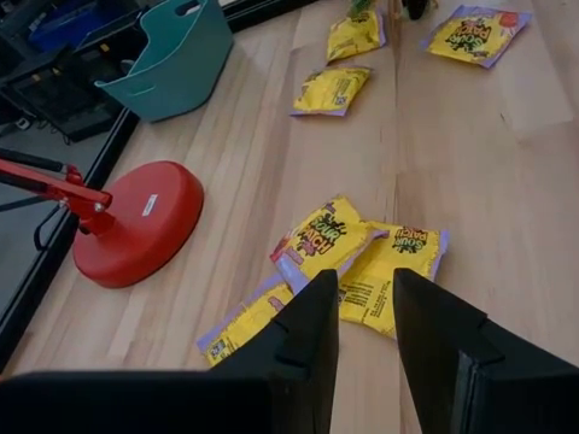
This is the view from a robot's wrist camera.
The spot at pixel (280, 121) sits 0.44 metres from the camera.
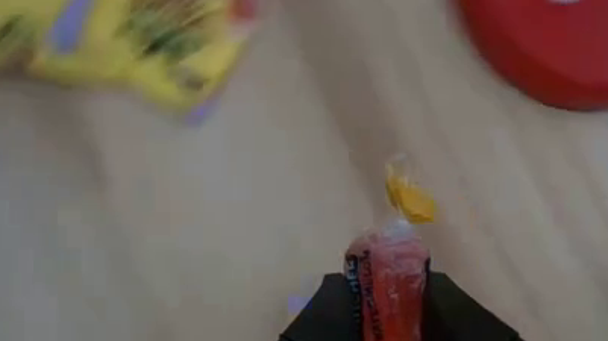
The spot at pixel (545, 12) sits 0.25 metres from the camera.
